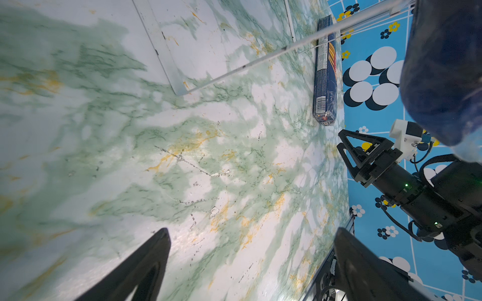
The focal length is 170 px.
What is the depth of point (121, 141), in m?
0.12
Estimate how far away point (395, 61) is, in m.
0.61
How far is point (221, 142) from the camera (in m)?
0.19
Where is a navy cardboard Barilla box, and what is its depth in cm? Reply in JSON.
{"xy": [325, 65], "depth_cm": 41.2}
